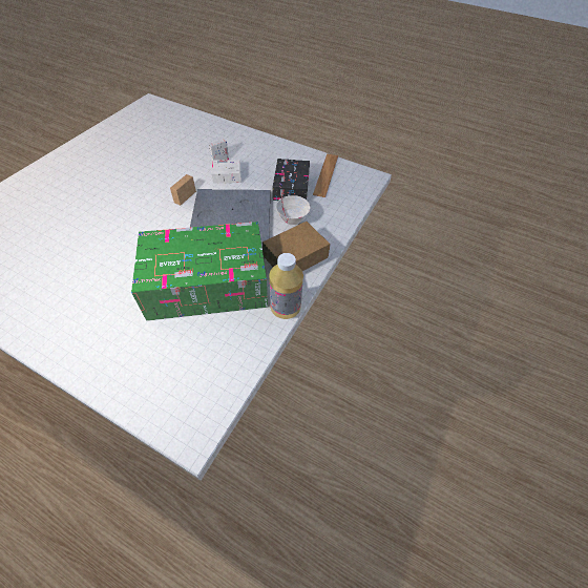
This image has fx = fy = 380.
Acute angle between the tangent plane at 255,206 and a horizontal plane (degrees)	0°
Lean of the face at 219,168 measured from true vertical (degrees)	88°
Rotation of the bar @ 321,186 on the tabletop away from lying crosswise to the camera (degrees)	76°
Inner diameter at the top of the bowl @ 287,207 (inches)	3.1 inches
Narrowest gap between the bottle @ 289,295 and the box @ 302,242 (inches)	1.3 inches
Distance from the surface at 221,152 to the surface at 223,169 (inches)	2.8 inches
